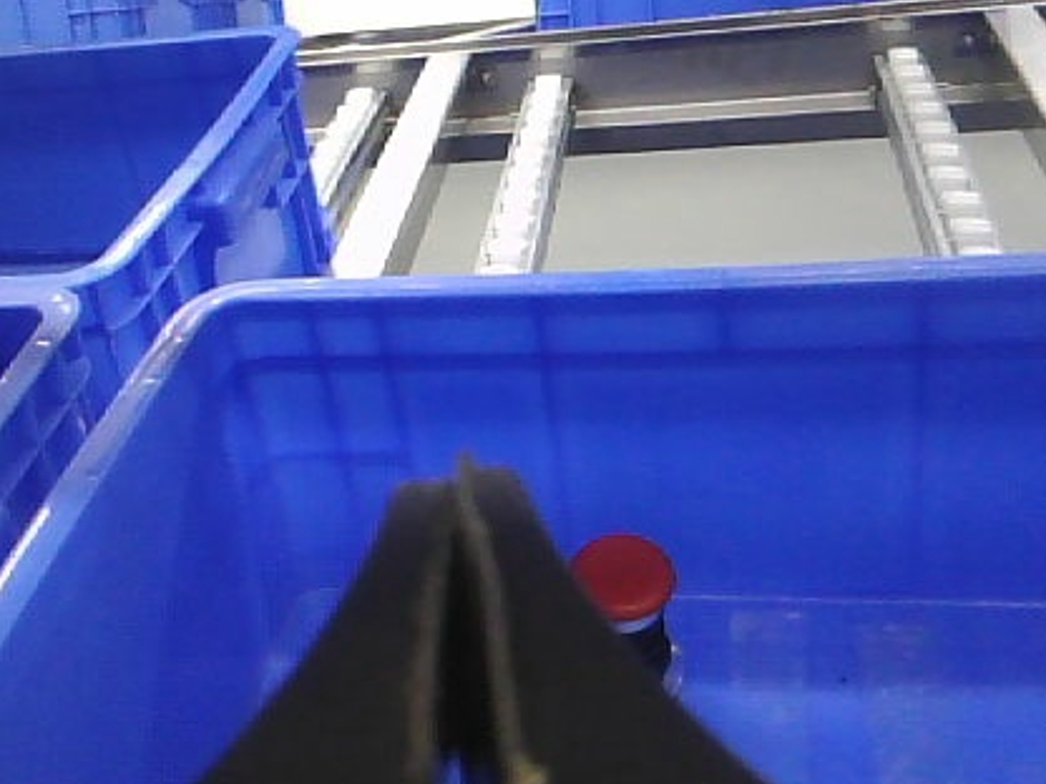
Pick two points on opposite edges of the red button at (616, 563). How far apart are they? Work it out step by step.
Physical size: about 3.5 cm
Edges: (593, 540), (659, 606)
Apparent size = sqrt((659 - 593)^2 + (606 - 540)^2) = 93 px
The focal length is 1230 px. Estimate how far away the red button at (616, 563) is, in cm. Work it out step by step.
Depth = focal length * physical size / apparent size = 1230 * 3.5 / 93 = 46.3 cm
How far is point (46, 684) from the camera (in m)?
0.369
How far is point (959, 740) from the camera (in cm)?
46.3
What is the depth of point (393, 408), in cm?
51.3
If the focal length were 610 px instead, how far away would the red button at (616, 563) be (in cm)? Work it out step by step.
Depth = focal length * physical size / apparent size = 610 * 3.5 / 93 = 23.0 cm
